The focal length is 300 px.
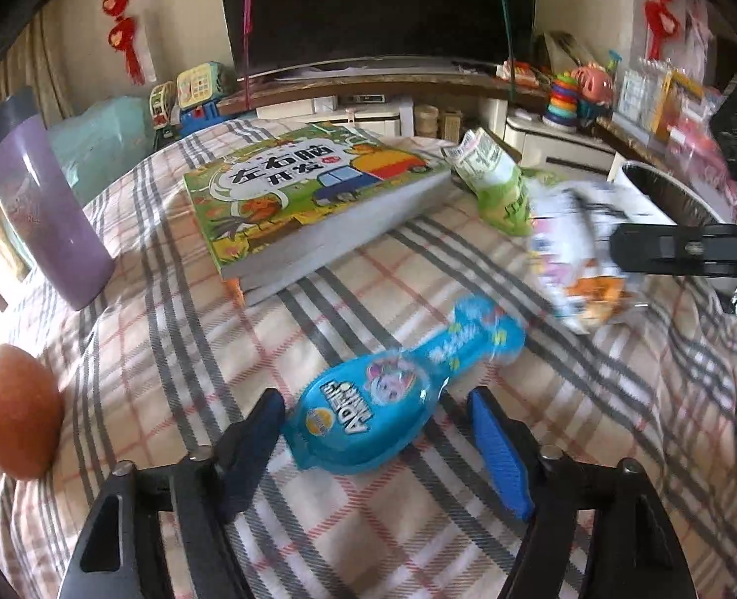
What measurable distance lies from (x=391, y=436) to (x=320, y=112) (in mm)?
1175

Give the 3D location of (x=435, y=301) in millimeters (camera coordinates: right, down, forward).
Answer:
(26, 1, 117)

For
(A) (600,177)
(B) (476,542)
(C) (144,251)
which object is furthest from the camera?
(A) (600,177)

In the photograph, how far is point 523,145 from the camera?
898 mm

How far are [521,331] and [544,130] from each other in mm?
1125

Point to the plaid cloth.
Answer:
(174, 319)

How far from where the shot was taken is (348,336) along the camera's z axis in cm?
10.9

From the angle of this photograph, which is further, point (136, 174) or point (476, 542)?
point (136, 174)

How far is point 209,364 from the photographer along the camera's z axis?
104mm

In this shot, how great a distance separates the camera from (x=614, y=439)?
68 millimetres

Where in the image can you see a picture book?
(313, 191)

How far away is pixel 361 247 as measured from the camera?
0.463 ft

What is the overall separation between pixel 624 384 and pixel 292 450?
0.120 m

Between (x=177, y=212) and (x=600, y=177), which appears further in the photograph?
(x=600, y=177)

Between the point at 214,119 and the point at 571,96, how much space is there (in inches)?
54.61

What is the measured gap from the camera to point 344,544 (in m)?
0.062

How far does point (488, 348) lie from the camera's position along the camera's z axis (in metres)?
0.098

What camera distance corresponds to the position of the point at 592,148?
0.815 meters

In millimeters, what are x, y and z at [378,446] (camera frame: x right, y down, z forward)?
(3, 39, 75)
